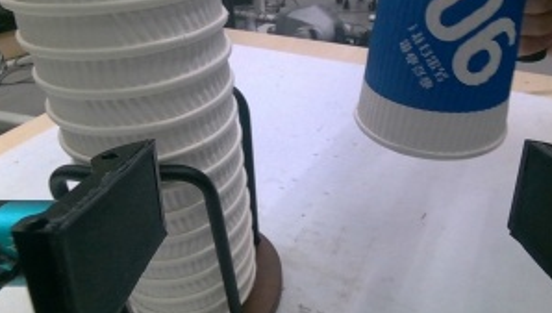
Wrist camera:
Say which is nearer to the lens: pixel (256, 2) or the held cup near (443, 43).

Going with the held cup near (443, 43).

How far back from the lens is pixel (493, 110)? [millimeters]

Its depth is about 168 mm.

distance from camera to pixel (238, 145)? [millimeters]

Close to 193 mm.

Estimate the camera's range to pixel (212, 156). [millimeters]

Depth: 175 mm.

What's the straight distance from pixel (256, 2) over to the held cup near (443, 43)? [millimeters]

Looks like 2817 mm.

Tell me how far into the scene pixel (410, 295) sits, measured from the camera. [millimeters]

It's about 251 mm away.

What's the depth to pixel (28, 73)? [millimeters]

It's 2250 mm away.

From this vantage point, how far off is pixel (160, 276)? [millimeters]

The camera is 198 mm from pixel (160, 276).

